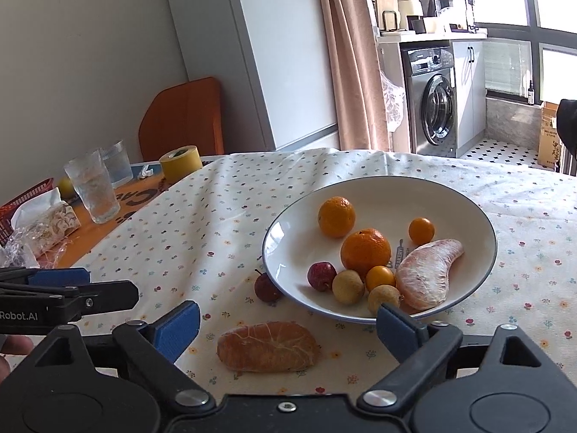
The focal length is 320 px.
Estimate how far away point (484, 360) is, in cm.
6.4
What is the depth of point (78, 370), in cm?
5.8
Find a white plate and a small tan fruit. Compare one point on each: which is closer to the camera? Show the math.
White plate: at (385, 203), depth ≈ 33.7 cm
Small tan fruit: at (347, 285), depth ≈ 24.1 cm
Compare the depths: 24.1 < 33.7
Answer: small tan fruit
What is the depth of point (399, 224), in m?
0.321
